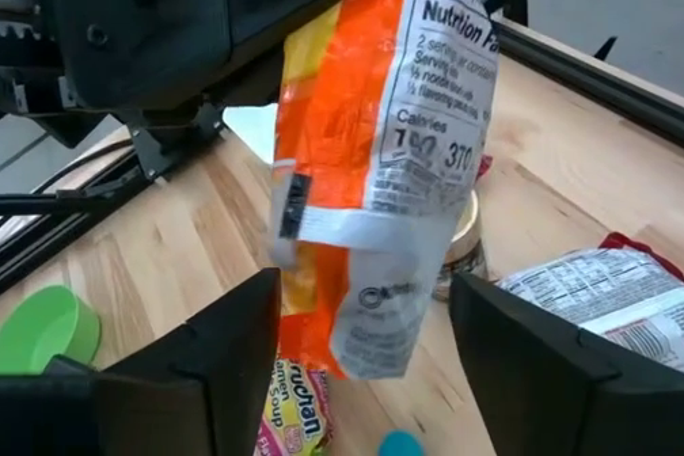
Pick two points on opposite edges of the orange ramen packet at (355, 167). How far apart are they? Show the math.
Real span ≈ 4.7 cm
Edges: (276, 159), (475, 180)
Apparent span = √((475 − 276)² + (180 − 159)²) = 200 px
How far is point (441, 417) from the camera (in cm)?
32.5
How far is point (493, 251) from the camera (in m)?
0.378
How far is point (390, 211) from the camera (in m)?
0.094
